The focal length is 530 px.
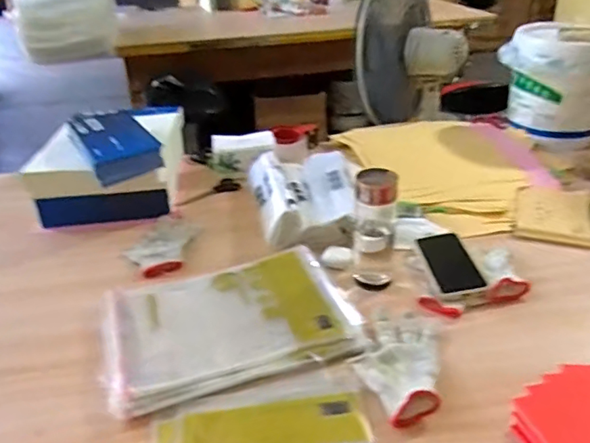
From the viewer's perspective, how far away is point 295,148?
125.0 centimetres

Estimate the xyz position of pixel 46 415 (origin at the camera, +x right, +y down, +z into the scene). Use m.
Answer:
(-0.301, 0.234, 0.644)

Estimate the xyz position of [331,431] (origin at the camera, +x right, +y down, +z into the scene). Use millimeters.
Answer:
(42, 245, 620)

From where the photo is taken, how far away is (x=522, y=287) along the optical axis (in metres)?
0.810

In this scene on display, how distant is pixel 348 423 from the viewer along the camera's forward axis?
0.628 m

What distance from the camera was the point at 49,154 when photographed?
1.112m

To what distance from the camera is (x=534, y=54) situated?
1.234 metres

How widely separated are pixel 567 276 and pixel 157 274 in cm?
66.5

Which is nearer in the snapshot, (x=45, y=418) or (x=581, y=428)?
(x=581, y=428)

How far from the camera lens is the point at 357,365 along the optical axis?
0.684 metres

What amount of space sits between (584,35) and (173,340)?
1.157m

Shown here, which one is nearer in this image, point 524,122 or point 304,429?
point 304,429

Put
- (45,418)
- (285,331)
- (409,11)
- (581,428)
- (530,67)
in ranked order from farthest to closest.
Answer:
(409,11) → (530,67) → (285,331) → (45,418) → (581,428)

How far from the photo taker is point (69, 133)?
1122mm

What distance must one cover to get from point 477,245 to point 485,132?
0.449 metres

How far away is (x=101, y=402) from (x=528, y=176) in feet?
3.061

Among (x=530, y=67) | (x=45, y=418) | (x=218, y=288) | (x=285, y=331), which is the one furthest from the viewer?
(x=530, y=67)

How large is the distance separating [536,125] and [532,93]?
0.078m

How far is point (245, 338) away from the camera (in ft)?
2.396

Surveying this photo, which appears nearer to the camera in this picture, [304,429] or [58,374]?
[304,429]

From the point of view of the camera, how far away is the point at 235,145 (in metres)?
1.199

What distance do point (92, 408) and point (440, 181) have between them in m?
0.803

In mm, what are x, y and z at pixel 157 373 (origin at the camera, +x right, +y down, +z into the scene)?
(-175, 193, 677)
